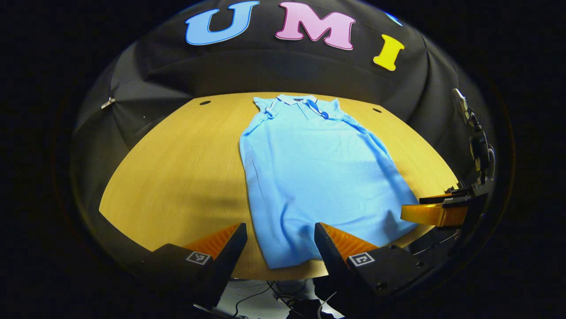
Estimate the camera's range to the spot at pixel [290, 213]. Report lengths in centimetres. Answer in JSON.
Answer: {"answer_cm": 17.8}
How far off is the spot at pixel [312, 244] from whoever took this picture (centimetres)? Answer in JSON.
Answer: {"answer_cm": 14.3}
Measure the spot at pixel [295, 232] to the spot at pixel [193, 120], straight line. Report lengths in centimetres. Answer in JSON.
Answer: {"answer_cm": 45.7}
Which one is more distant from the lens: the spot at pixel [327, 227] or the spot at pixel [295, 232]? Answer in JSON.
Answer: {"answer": "spot at pixel [295, 232]"}
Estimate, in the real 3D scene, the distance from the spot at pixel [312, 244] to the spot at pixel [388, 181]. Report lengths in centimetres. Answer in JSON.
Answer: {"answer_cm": 20.0}
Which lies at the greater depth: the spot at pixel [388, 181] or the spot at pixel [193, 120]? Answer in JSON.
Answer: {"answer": "spot at pixel [193, 120]"}
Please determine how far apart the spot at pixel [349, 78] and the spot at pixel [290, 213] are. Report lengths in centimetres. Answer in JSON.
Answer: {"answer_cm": 71.1}
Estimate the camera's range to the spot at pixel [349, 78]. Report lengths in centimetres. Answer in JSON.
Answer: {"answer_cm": 51.6}
